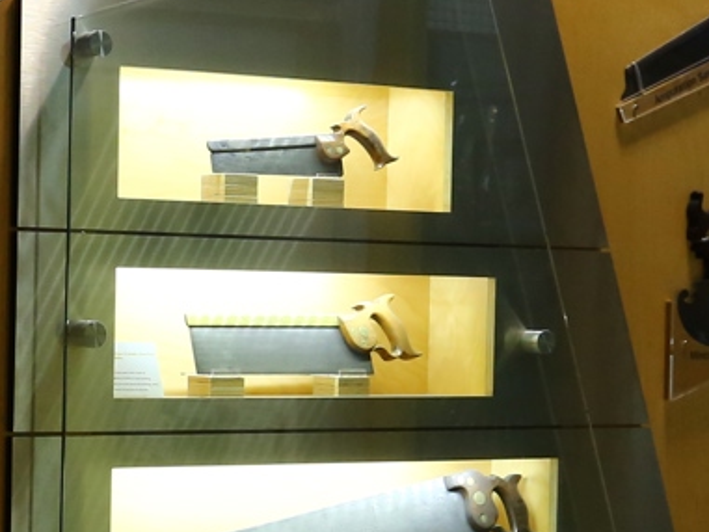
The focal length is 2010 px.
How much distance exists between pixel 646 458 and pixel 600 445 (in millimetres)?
143

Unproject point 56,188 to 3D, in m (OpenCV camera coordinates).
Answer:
(-0.40, -0.11, 2.72)

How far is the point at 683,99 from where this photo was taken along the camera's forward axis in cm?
380

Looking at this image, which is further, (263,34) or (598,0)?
(598,0)

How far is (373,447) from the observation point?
10.6 ft

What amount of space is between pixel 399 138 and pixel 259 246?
37cm

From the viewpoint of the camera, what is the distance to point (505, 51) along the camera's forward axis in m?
3.50

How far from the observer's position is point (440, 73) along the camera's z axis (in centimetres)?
334

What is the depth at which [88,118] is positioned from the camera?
109 inches

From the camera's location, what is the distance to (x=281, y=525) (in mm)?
3124

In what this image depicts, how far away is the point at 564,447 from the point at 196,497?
759mm

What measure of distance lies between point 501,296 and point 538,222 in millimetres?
165

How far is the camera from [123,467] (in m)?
2.85

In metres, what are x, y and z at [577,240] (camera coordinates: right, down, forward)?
(0.36, -0.04, 3.61)

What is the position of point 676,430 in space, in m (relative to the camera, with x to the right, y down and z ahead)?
(0.54, 0.29, 3.79)

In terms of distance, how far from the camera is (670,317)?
378 cm

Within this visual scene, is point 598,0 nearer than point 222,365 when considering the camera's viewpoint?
No

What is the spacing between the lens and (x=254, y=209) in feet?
10.0

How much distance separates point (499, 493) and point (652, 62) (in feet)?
2.74

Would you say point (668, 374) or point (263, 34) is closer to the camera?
point (263, 34)

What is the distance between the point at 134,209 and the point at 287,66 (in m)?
0.37
